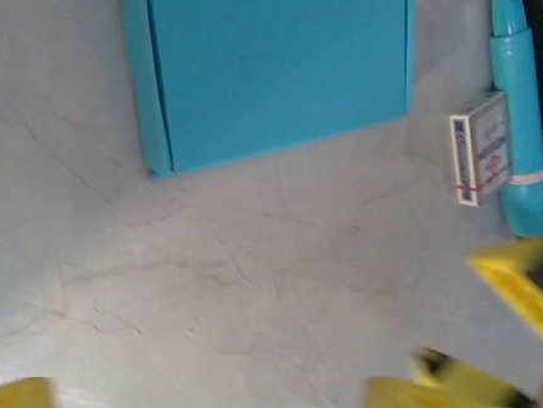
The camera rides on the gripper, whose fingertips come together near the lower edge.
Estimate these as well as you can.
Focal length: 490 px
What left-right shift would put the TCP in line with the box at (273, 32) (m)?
right by 0.038
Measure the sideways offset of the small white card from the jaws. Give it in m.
right by 0.244
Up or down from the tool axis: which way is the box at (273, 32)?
up
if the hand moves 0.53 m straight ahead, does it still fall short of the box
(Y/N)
N
